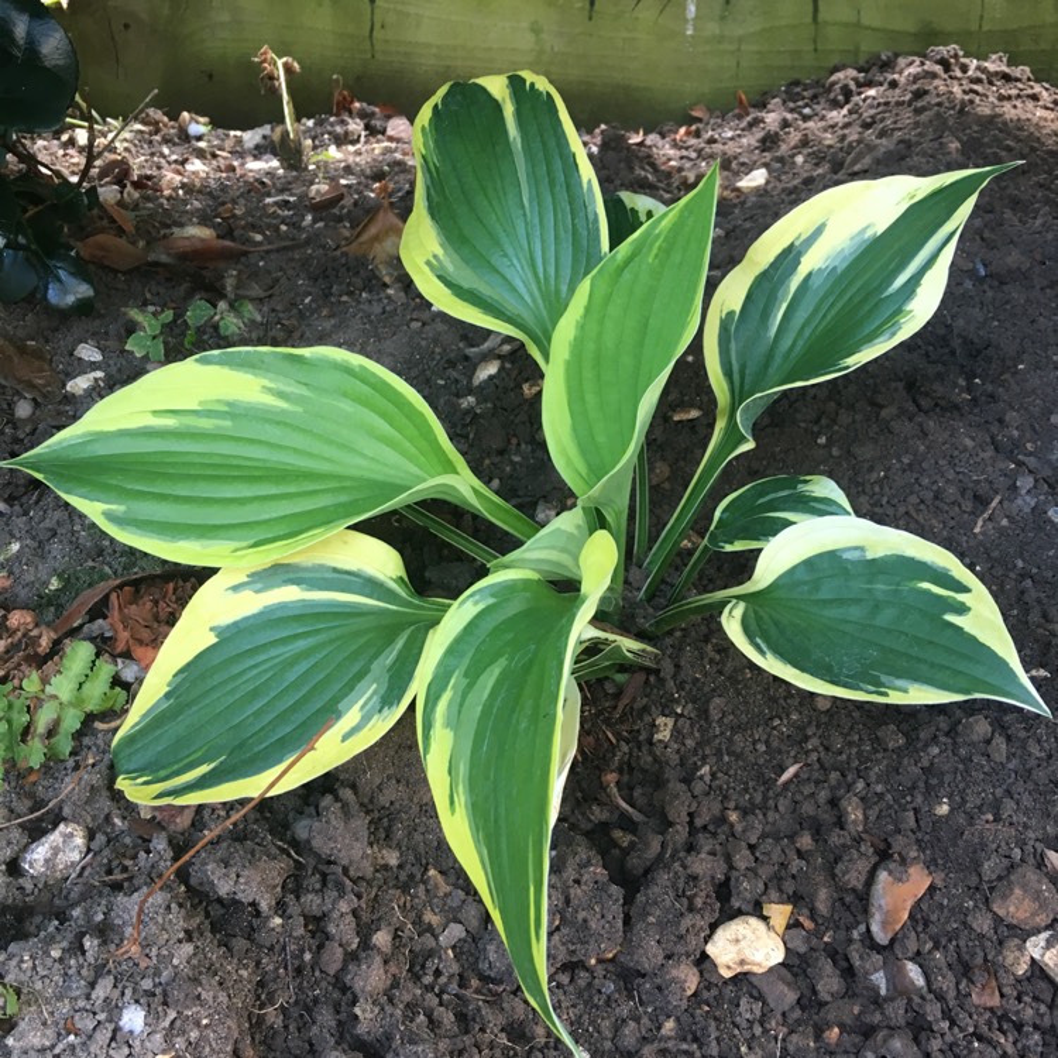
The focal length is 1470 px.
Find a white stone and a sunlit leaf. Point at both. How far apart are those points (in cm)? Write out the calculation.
White stone: pixel (745, 947), depth ≈ 61.8 cm
Sunlit leaf: pixel (277, 673), depth ≈ 62.3 cm
Difference across the image ≈ 22.9 cm
Depth difference = 62.3 - 61.8 = 0.5 cm
Total distance = sqrt(difference across the image^2 + depth difference^2) = sqrt(22.9^2 + 0.5^2) = 22.9 cm
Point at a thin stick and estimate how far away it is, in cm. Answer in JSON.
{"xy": [220, 828], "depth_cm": 59.2}
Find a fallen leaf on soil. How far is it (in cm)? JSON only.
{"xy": [103, 593], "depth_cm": 68.9}
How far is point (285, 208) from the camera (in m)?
0.871
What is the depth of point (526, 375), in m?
0.783
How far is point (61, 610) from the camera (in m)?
0.694
